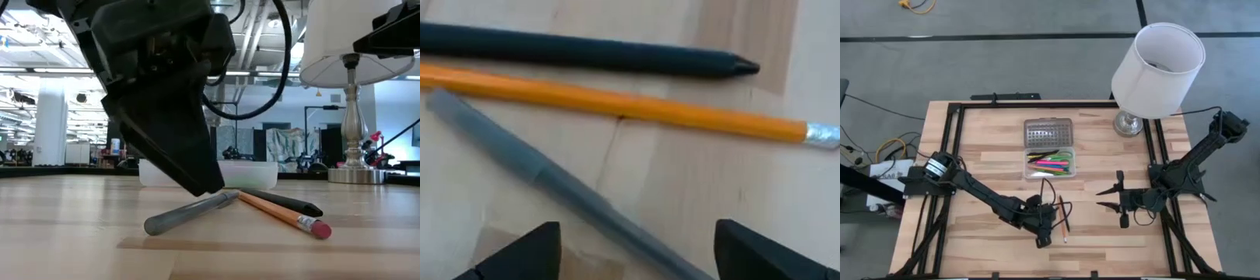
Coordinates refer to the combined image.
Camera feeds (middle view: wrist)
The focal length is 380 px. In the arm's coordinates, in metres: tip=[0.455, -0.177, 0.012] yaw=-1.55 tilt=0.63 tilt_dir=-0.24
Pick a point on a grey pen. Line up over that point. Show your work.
Grey pen: pixel (574, 199)
Spot straight below the gripper: (630, 243)
Gap right in the picture ≈ -0.018 m
Gap up in the picture ≈ 0.013 m
Picture right, in the arm's axes = (cos(yaw), sin(yaw)) = (cos(-1.55), sin(-1.55)) = (0.021, -1.000)
Picture up, in the arm's axes = (-sin(yaw), cos(yaw)) = (1.000, 0.021)
Move = gap right × picture right + gap up × picture up = -0.018 × (0.021, -1.000) + 0.013 × (1.000, 0.021) = (0.013, 0.018) m
New position = tip + move = (0.455, -0.177) + (0.013, 0.018) = (0.468, -0.159) m
Distance to move = √(0.013² + 0.018²) = 0.022 m
Lined up before moving (within 0.02 m)? 0.022 ≥ 0.02, so no
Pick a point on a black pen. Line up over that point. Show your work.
Black pen: pixel (538, 43)
Spot straight below the gripper: (630, 243)
Gap right in the picture ≈ -0.032 m
Gap up in the picture ≈ 0.064 m
Picture right, in the arm's axes = (cos(yaw), sin(yaw)) = (cos(-1.55), sin(-1.55)) = (0.021, -1.000)
Picture up, in the arm's axes = (-sin(yaw), cos(yaw)) = (1.000, 0.021)
Move = gap right × picture right + gap up × picture up = -0.032 × (0.021, -1.000) + 0.064 × (1.000, 0.021) = (0.063, 0.033) m
New position = tip + move = (0.455, -0.177) + (0.063, 0.033) = (0.518, -0.144) m
Distance to move = √(0.063² + 0.033²) = 0.071 m
Lined up before moving (within 0.02 m)? 0.071 ≥ 0.02, so no
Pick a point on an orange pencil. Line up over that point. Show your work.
Orange pencil: pixel (580, 100)
Spot straight below the gripper: (630, 243)
Gap right in the picture ≈ -0.017 m
Gap up in the picture ≈ 0.046 m
Picture right, in the arm's axes = (cos(yaw), sin(yaw)) = (cos(-1.55), sin(-1.55)) = (0.021, -1.000)
Picture up, in the arm's axes = (-sin(yaw), cos(yaw)) = (1.000, 0.021)
Move = gap right × picture right + gap up × picture up = -0.017 × (0.021, -1.000) + 0.046 × (1.000, 0.021) = (0.046, 0.018) m
New position = tip + move = (0.455, -0.177) + (0.046, 0.018) = (0.501, -0.159) m
Distance to move = √(0.046² + 0.018²) = 0.049 m
Lined up before moving (within 0.02 m)? 0.049 ≥ 0.02, so no
